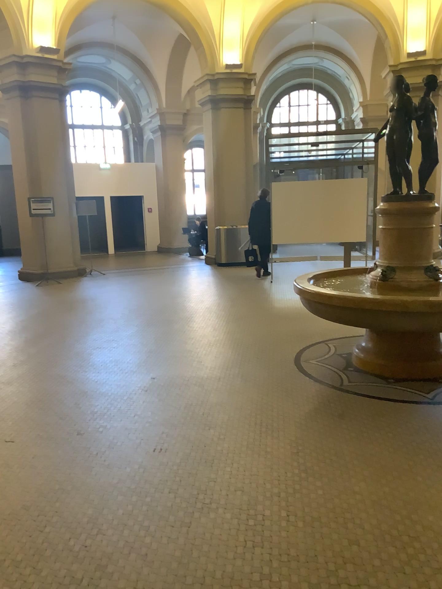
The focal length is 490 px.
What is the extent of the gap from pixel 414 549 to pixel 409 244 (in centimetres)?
272

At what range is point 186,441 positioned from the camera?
3.19 meters

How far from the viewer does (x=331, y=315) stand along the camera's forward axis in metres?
4.04

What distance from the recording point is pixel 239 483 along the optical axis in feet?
8.82

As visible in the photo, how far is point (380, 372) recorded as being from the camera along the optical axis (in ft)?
13.7

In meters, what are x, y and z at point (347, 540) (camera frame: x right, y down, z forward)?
(0.58, 1.14, 2.20)

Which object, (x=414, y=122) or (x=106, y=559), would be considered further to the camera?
(x=414, y=122)

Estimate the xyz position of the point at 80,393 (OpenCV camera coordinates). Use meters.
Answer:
(-1.16, 0.88, 4.05)

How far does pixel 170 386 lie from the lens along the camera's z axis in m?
4.15

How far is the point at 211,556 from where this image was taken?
84.3 inches

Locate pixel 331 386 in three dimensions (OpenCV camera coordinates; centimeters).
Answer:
(92, 81, 402)

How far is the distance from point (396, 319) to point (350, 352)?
127cm

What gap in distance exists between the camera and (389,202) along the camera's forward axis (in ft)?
14.0

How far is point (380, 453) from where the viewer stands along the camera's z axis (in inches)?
117

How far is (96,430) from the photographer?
3.38 meters

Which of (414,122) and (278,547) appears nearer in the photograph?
(278,547)

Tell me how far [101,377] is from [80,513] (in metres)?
2.01

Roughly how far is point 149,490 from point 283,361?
2.30 metres

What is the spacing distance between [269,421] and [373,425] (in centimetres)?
71

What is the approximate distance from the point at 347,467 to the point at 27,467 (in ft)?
6.21
